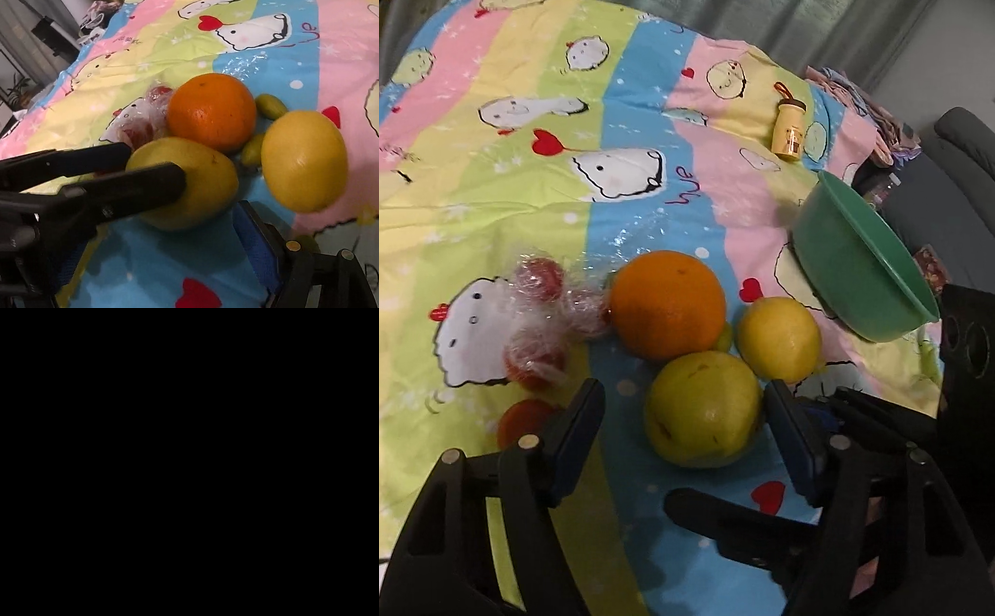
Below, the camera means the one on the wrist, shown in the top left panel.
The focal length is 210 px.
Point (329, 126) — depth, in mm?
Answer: About 93 mm.
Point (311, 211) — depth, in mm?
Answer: About 96 mm.
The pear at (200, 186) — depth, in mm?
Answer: About 106 mm.
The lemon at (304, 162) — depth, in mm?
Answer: About 92 mm.
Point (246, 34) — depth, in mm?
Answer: About 241 mm.
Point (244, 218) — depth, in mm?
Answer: About 102 mm.
